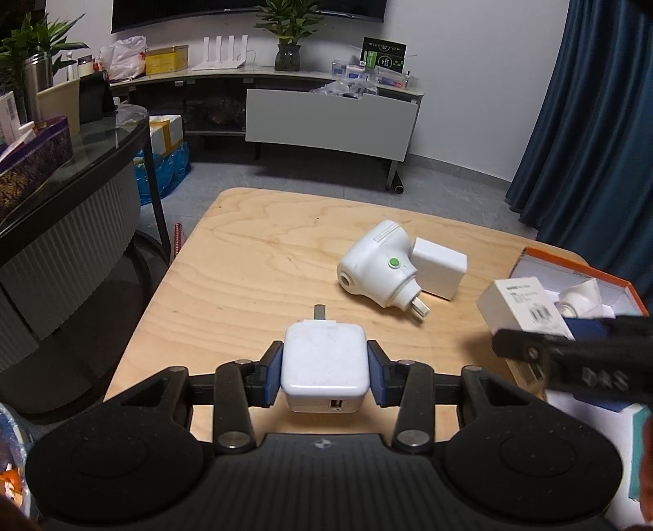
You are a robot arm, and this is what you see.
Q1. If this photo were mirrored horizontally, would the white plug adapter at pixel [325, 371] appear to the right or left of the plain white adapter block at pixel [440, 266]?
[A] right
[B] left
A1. A

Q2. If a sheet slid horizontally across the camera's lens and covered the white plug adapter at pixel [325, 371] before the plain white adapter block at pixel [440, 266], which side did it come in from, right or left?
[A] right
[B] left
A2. B

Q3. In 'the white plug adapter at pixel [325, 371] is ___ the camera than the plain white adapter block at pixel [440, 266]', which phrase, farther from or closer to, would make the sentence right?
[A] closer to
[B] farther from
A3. A

